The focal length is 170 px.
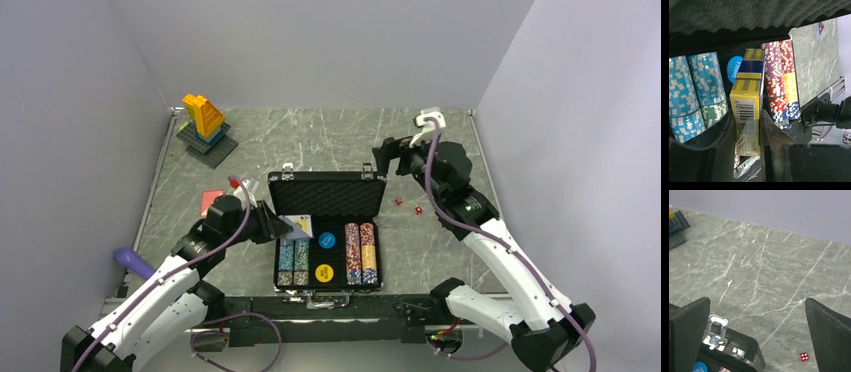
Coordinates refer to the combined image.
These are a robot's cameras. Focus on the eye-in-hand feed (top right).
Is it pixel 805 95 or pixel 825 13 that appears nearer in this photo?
pixel 825 13

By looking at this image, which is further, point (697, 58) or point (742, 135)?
point (697, 58)

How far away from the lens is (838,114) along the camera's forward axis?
1.582 ft

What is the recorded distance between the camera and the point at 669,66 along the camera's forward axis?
0.586ft

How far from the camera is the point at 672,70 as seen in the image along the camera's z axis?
18.1 centimetres

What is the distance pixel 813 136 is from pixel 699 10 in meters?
0.523

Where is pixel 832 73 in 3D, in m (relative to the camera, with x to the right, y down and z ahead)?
(0.280, -0.067, 0.650)

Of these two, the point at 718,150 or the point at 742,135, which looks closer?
the point at 718,150

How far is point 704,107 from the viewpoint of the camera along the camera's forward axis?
22.3 centimetres

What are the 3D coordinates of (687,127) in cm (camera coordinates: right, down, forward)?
(-8.8, 4.4, 19.7)

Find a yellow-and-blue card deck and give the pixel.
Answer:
[749,110]

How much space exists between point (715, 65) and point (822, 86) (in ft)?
1.538

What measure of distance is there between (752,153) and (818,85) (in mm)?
476

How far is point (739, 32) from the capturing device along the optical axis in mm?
251

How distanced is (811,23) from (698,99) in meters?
0.257

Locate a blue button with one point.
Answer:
(734, 68)

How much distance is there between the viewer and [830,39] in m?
0.619

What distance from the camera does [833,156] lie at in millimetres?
33

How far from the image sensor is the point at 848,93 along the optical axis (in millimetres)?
758
